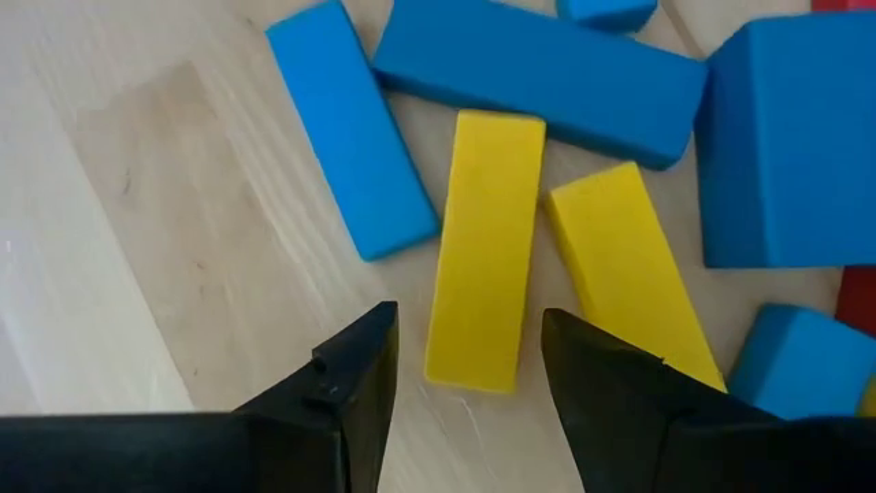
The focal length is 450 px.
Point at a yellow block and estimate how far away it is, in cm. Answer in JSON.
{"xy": [475, 326], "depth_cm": 11.7}
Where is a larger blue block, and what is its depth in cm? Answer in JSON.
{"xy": [786, 122], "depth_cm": 10.2}
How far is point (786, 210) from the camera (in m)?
0.101
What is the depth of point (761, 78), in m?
0.103
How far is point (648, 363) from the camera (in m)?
0.074
